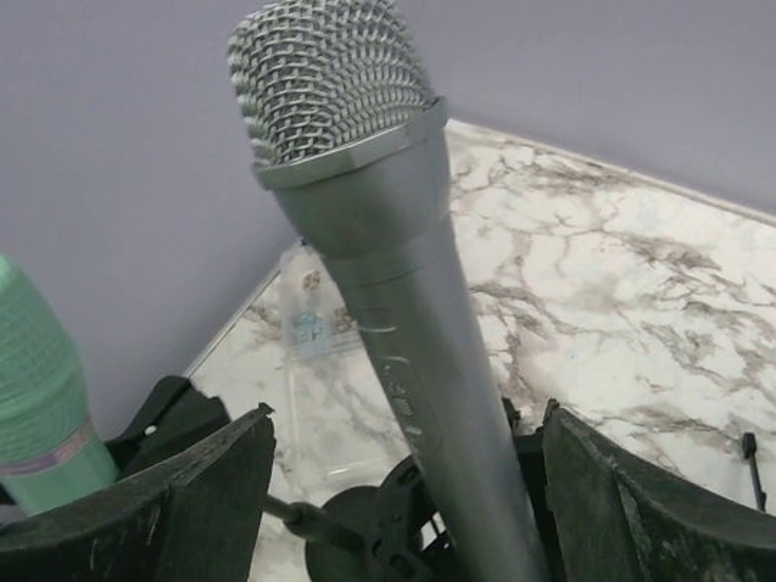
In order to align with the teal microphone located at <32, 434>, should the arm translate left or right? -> It's left for the teal microphone located at <32, 434>.
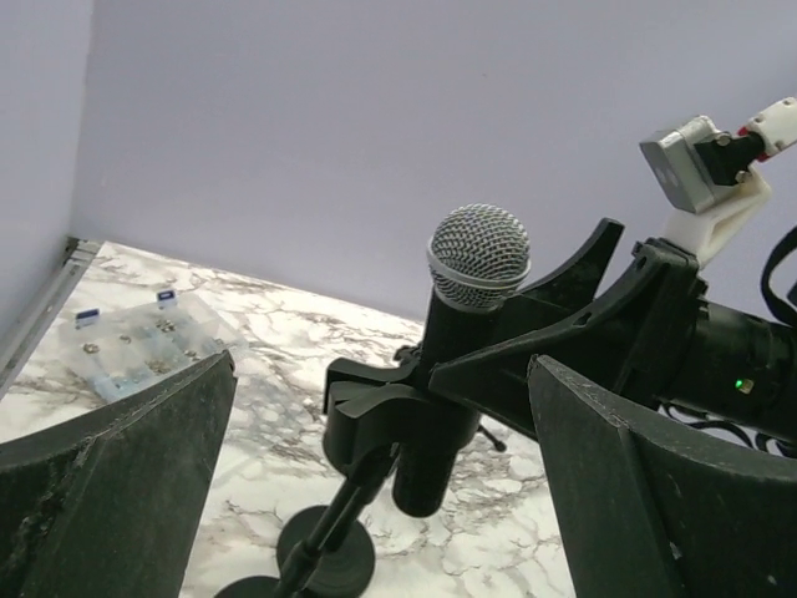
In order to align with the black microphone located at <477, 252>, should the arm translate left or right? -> It's right for the black microphone located at <477, 252>.
